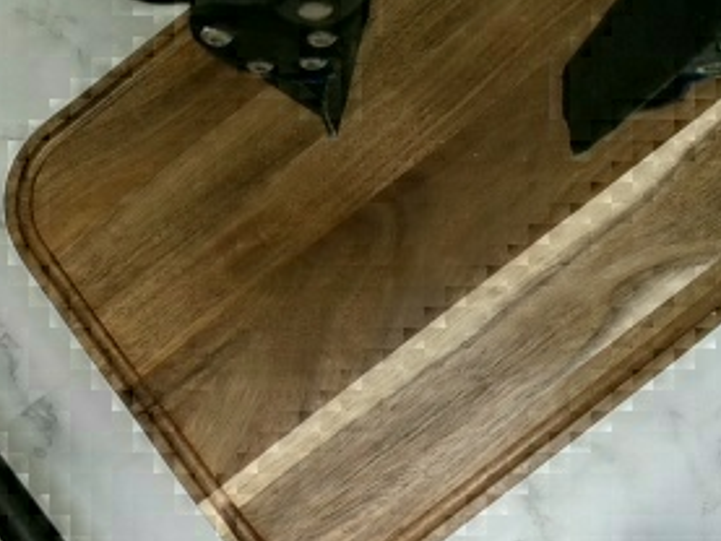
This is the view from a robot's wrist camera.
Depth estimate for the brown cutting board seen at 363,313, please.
42.8cm.
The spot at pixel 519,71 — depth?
44.9cm.
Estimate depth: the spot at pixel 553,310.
42.8cm.
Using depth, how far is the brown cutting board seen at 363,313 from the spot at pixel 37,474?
20.2cm.
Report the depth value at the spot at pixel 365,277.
43.1cm.
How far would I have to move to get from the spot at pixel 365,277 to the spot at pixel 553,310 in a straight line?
9.9cm.
